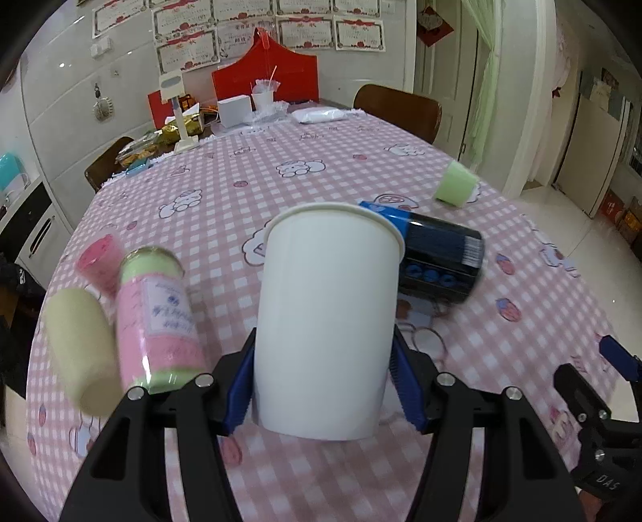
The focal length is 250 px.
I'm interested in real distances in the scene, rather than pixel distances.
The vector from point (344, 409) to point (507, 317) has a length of 0.203 metres.
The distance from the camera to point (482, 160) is 1.728 metres.
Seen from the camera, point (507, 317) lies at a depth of 0.188 metres.
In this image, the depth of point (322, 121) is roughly 0.578 metres.
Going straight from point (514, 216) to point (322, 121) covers 0.517 metres.
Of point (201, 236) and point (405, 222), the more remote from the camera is point (201, 236).
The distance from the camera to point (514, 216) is 0.294 metres.
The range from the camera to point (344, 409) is 0.078 metres.
